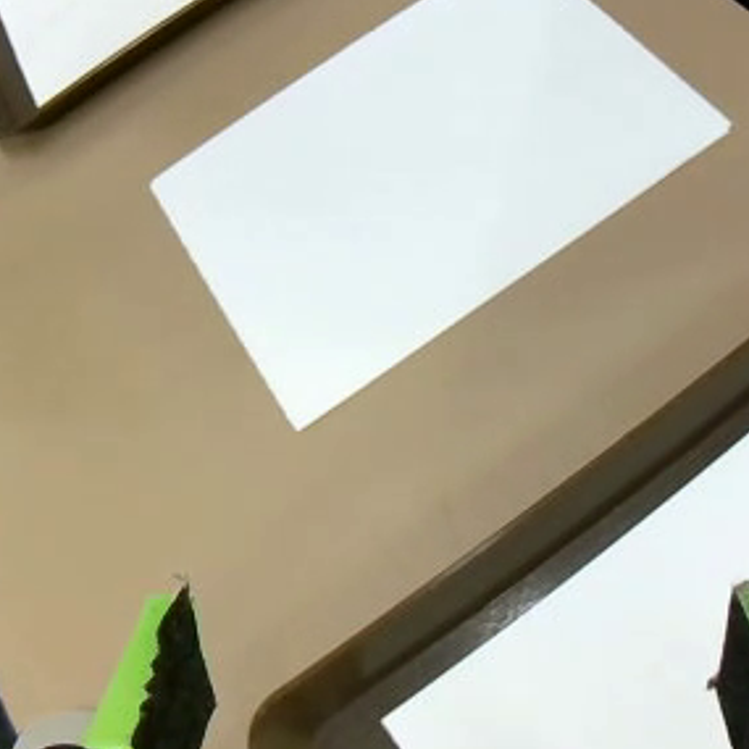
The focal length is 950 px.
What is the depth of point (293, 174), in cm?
56.7
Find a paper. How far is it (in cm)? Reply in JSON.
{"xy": [498, 119], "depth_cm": 55.4}
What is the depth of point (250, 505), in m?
0.48
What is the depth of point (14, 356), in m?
0.56
